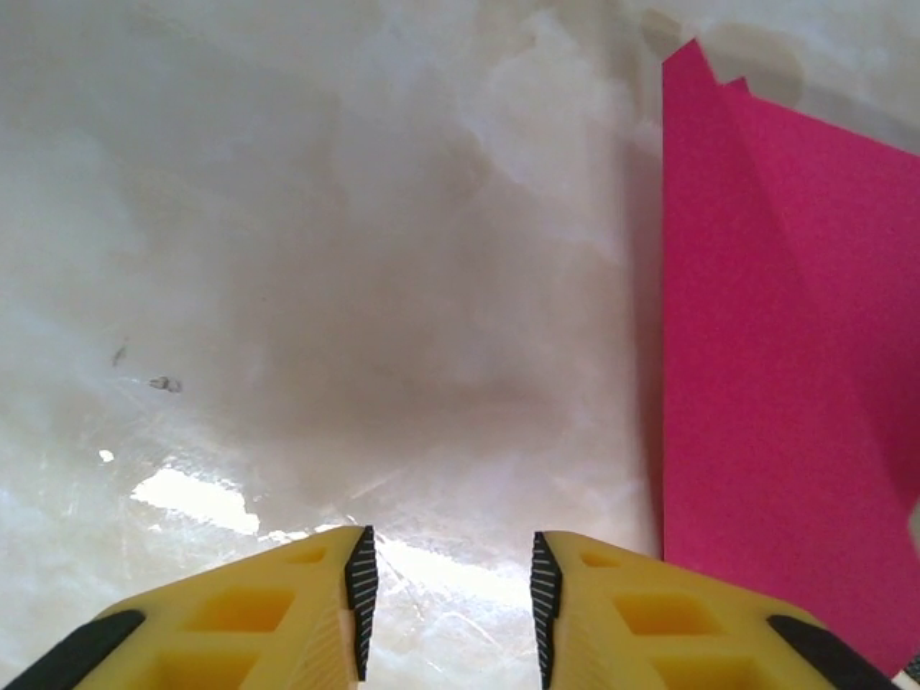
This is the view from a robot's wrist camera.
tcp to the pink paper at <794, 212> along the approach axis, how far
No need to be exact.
It's 2 in.
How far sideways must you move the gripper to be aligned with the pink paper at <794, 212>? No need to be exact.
3 in to the right or so.
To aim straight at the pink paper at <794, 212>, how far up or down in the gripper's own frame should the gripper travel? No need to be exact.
It's 2 in up.
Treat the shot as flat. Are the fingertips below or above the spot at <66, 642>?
The fingertips appear above the spot at <66, 642> in the shot.
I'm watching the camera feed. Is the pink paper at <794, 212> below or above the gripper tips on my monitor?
In the frame, the pink paper at <794, 212> is above the gripper tips.
